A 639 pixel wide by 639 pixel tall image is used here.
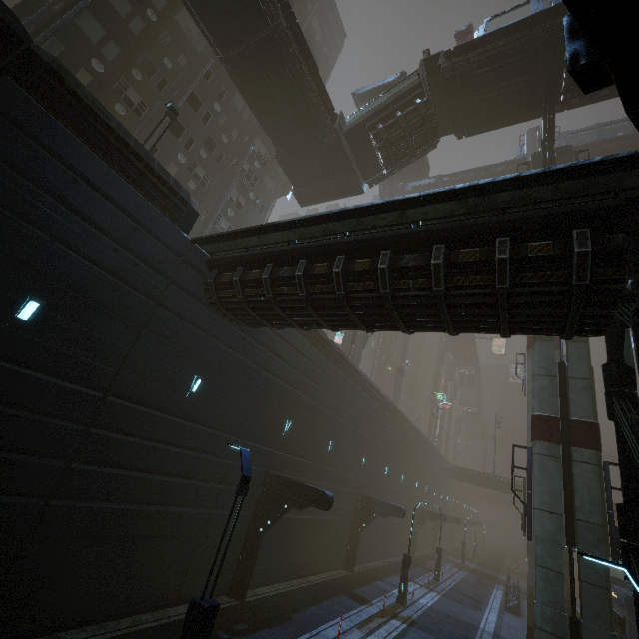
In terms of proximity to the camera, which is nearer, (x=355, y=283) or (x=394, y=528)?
(x=355, y=283)

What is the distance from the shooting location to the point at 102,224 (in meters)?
9.34

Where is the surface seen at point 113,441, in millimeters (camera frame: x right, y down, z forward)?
(-6226, 3694, 9648)

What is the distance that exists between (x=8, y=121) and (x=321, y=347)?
16.4m

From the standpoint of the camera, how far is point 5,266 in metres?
7.75

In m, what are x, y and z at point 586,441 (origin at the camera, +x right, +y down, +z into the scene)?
(10.42, 4.77, 12.47)

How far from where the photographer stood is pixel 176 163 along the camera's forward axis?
22.1 metres

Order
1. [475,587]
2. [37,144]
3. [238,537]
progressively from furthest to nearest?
[475,587], [238,537], [37,144]

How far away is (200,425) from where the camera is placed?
41.9 feet

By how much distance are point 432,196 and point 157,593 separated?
15.4 m

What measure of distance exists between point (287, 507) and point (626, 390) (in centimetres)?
1290

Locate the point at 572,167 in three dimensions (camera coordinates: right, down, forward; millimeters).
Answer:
(4899, -2947, 6184)

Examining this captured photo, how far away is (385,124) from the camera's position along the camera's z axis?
21.1 metres

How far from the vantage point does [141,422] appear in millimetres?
10359

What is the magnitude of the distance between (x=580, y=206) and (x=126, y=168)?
12399 mm

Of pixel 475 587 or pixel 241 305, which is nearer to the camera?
pixel 241 305

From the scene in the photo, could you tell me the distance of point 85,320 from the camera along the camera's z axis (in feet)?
30.1

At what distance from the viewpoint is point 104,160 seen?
32.0 ft

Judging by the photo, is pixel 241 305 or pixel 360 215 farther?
pixel 241 305

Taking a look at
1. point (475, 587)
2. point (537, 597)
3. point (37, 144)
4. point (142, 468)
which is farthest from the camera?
point (475, 587)

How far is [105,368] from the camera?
31.6 feet

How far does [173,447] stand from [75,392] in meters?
3.95

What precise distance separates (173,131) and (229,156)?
19.4 feet
